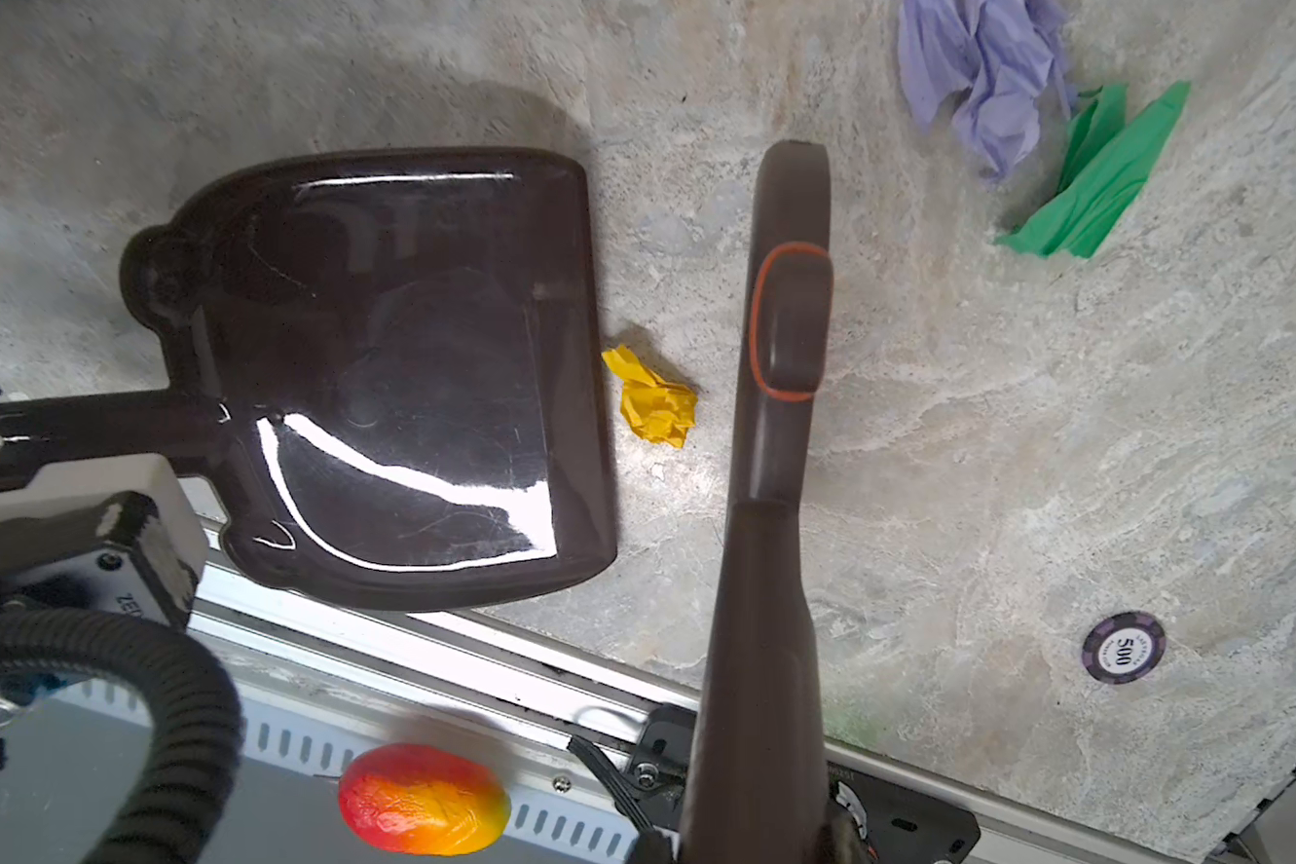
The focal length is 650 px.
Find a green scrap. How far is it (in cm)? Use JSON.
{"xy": [1114, 152], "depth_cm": 22.1}
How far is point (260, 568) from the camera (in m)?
0.27
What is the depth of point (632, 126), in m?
0.24
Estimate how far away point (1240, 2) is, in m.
0.23
